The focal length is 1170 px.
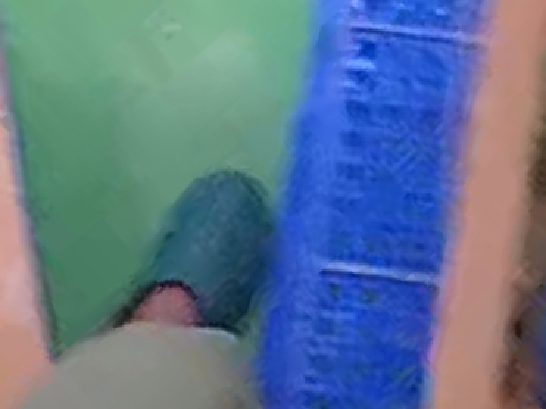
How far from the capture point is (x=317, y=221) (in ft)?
2.543

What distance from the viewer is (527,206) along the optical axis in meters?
0.681

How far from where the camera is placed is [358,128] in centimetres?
77.7

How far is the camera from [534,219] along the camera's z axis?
683 mm

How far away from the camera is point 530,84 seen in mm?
670

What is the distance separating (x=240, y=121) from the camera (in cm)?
152.7

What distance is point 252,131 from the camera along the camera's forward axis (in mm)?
1521

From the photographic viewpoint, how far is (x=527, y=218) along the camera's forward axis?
0.681 m
